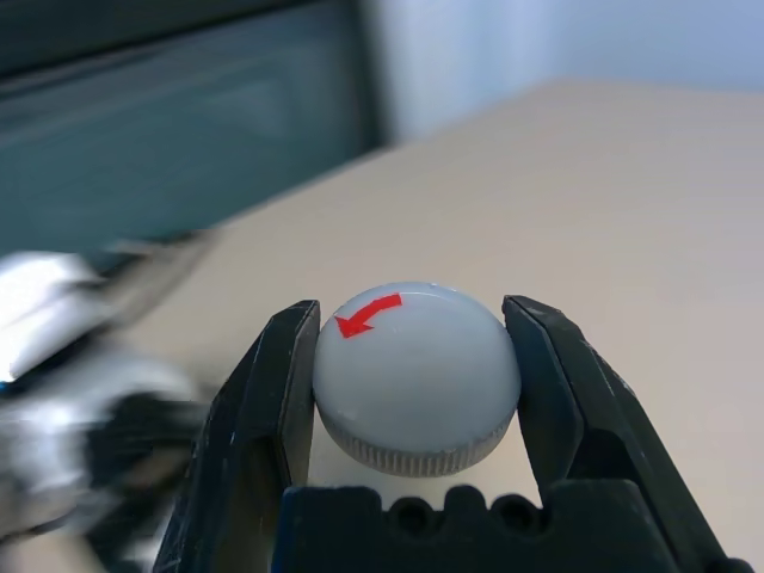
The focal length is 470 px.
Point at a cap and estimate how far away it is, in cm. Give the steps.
Position in the image: (416, 377)
Edge pixels: (313, 379), (519, 379)
Apparent size = 519 - 313 = 206 px
True size ~ 4.9 cm
Distance = focal length * true size / apparent size = 470 * 4.9 / 206 = 11.2 cm
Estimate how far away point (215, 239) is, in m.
0.77
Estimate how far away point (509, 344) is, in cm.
11.8
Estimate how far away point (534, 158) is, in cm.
80.3
